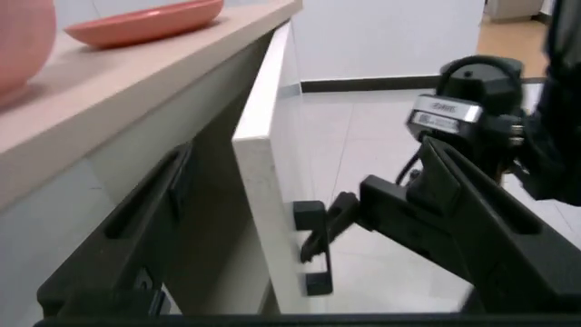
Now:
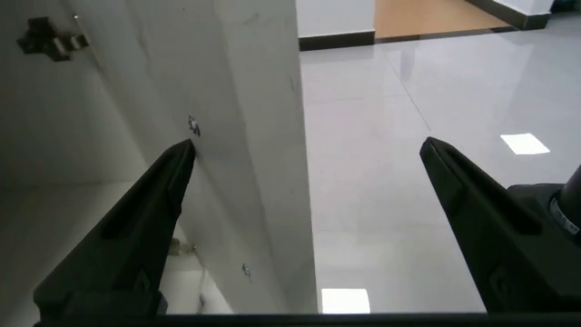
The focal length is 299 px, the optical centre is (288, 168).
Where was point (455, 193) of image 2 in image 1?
on the gripper
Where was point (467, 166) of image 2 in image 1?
on the gripper
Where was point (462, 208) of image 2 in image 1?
on the gripper
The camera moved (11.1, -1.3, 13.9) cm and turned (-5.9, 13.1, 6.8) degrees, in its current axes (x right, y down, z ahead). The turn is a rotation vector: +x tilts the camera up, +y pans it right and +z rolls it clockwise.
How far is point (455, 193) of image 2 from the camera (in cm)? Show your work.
In image 1: it moves with the camera, so can't triangulate
Depth: about 9.8 cm
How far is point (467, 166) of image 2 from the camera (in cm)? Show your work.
In image 1: it moves with the camera, so can't triangulate
Depth: about 10.2 cm
